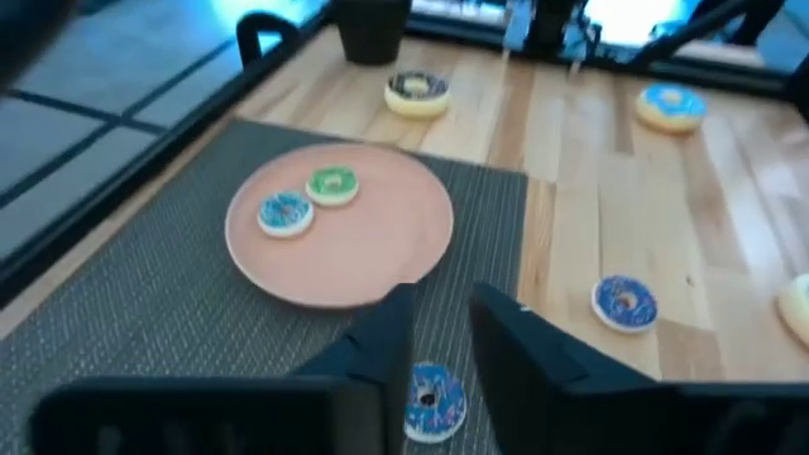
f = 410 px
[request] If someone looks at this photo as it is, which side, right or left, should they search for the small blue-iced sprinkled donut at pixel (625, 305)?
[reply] right
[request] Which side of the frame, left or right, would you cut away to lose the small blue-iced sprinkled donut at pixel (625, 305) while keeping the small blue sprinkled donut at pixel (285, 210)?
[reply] right
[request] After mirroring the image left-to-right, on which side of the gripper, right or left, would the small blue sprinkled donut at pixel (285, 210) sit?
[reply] right
